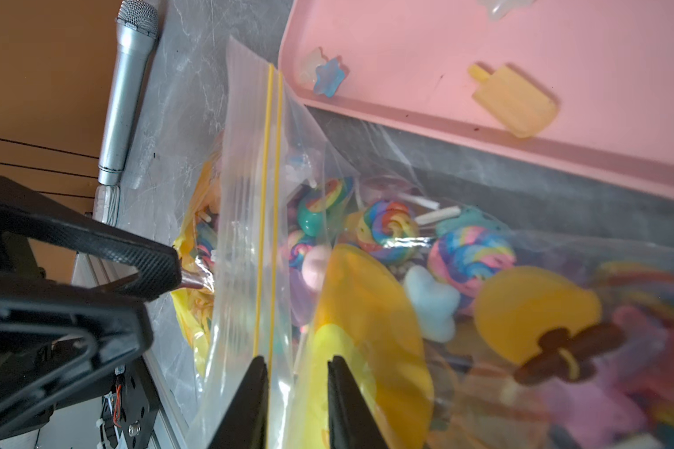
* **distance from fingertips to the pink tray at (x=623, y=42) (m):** 0.147
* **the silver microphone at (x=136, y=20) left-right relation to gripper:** left
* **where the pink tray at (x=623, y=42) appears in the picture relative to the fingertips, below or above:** above
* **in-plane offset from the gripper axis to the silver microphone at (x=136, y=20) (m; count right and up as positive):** [-0.199, 0.112]
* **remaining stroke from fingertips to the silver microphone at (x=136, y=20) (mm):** 353
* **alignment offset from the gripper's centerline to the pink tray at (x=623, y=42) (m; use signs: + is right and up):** [0.107, 0.088]
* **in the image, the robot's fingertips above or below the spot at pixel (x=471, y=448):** above
